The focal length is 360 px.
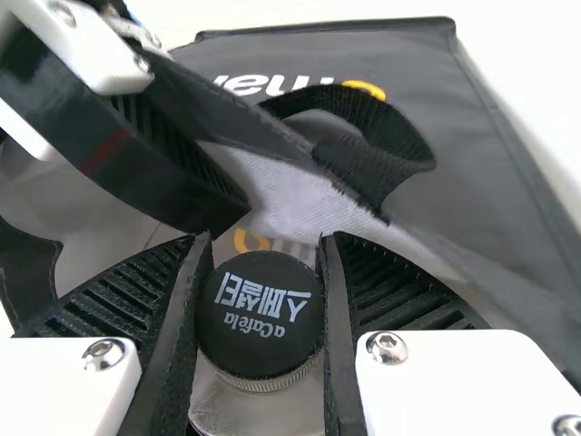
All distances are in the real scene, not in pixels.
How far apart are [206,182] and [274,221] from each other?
0.038 m

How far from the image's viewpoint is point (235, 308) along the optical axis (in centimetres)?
9.7

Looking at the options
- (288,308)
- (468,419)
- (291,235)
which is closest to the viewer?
(468,419)

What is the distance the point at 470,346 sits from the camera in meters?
0.065

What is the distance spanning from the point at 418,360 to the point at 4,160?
0.558ft

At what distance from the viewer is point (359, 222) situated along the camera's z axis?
146 mm

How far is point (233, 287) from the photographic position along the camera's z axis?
0.099 metres

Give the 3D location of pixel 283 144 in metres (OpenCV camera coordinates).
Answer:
(-0.003, -0.028, 0.138)

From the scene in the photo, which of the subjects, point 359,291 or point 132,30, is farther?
point 132,30

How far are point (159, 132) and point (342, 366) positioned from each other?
97mm

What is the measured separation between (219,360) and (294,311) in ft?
0.077

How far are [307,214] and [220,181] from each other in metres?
0.039

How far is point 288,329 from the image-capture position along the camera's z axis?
0.310 ft

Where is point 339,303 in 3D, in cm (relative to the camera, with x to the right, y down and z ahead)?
(1.1, 2.0, 8.3)

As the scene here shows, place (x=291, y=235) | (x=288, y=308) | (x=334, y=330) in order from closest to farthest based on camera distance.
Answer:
(x=334, y=330)
(x=288, y=308)
(x=291, y=235)

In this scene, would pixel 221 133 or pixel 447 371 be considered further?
pixel 221 133

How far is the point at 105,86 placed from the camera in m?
0.106

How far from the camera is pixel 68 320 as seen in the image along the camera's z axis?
7.6 cm

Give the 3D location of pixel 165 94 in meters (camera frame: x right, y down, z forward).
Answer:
(-0.047, -0.046, 0.133)

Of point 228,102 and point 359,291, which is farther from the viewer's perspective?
point 228,102

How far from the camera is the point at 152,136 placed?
0.117 m

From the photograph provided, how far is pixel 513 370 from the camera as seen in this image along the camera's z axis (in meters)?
0.060

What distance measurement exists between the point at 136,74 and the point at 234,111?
0.035 m
